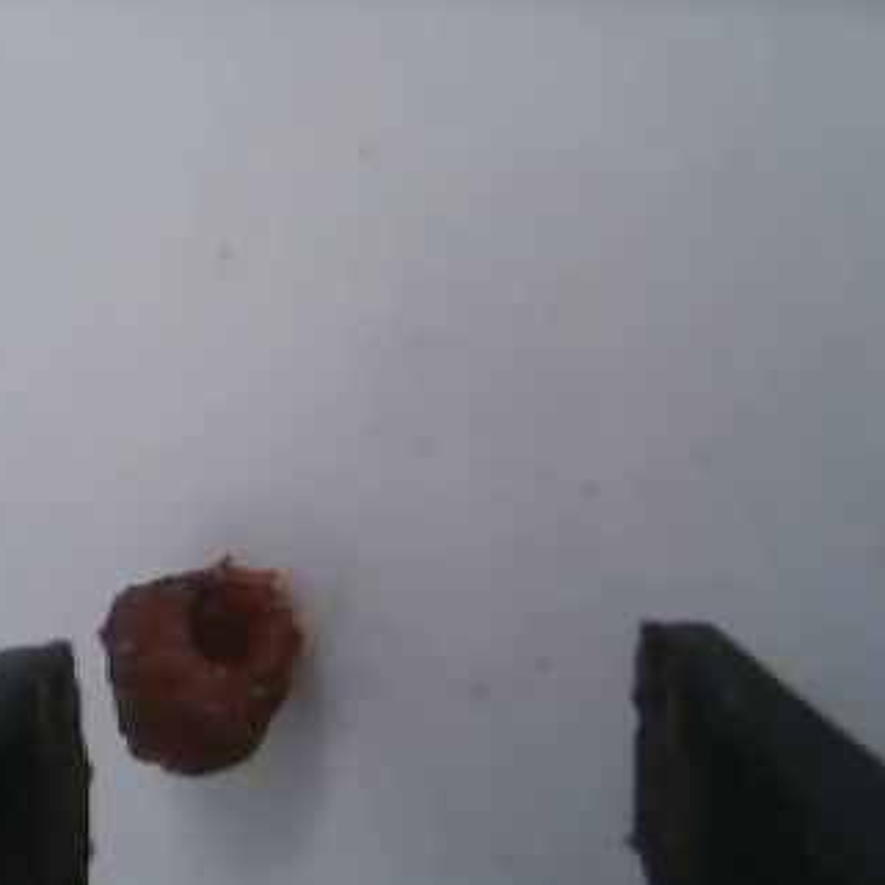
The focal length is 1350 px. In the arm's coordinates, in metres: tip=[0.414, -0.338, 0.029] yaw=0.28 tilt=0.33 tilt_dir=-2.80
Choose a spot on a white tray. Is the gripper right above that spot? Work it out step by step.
White tray: at (613, 271)
Where the gripper would land: (467, 521)
Gap right in the picture ~ 0.014 m
Gap up in the picture ~ 0.031 m
Picture right, in the arm's axes = (cos(yaw), sin(yaw)) = (cos(0.28), sin(0.28)) = (0.961, 0.276)
Picture up, in the arm's axes = (-sin(yaw), cos(yaw)) = (-0.276, 0.961)
Move = gap right * picture right + gap up * picture up = 0.014 * (0.961, 0.276) + 0.031 * (-0.276, 0.961) = (0.005, 0.034) m
Target = tip + move = (0.414, -0.338) + (0.005, 0.034) = (0.419, -0.304) m
Length of the move = sqrt(0.005**2 + 0.034**2) = 0.034 m
Lined up (within 0.02 m)? 0.034 >= 0.02, so no
